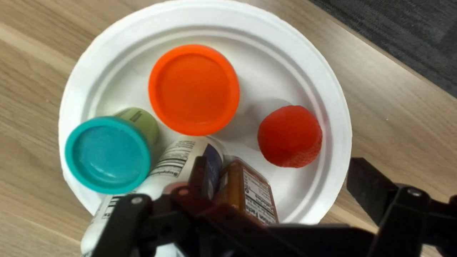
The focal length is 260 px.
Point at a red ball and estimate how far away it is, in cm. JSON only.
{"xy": [290, 136], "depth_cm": 17.3}
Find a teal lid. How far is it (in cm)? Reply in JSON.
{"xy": [108, 154], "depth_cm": 16.1}
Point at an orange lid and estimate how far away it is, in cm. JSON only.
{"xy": [194, 89], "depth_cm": 14.2}
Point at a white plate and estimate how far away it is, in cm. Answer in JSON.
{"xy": [337, 117], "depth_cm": 18.6}
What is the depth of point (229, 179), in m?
0.181
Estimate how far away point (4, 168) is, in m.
0.227
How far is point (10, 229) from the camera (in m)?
0.251
